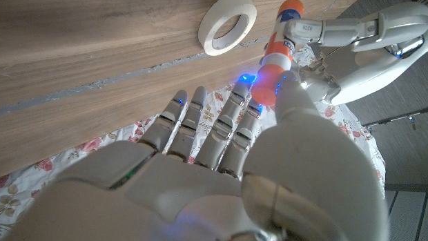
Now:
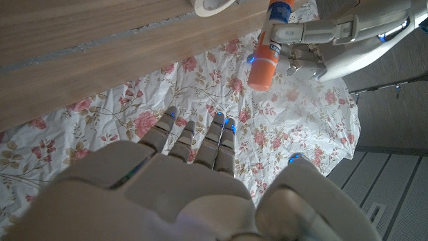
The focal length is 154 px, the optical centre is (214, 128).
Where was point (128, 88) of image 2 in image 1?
[138, 127]
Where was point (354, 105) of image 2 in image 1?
[371, 137]
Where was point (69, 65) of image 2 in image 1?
[84, 103]
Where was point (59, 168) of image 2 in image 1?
hidden
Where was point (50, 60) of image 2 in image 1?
[67, 97]
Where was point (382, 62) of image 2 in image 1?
[387, 95]
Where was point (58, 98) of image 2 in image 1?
[69, 137]
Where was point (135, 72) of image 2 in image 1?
[146, 111]
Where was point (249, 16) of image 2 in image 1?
[252, 59]
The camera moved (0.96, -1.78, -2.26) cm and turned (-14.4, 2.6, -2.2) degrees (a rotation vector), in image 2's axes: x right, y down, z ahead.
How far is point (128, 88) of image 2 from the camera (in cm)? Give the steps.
Same point in image 1: (138, 127)
Lens distortion: small
With the camera's turn undone = (138, 127) rotated by (14.4, -2.6, 2.2) degrees = (127, 84)
Parallax in y = 84 - 88 = -4 px, too small to triangulate
Depth ≈ 51.1 cm
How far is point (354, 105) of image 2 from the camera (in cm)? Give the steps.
Same point in image 1: (371, 137)
Lens distortion: small
With the camera's turn undone = (371, 137) rotated by (14.4, -2.6, 2.2) degrees = (359, 104)
Parallax in x = 359 - 354 = 5 px, too small to triangulate
Depth ≈ 92.0 cm
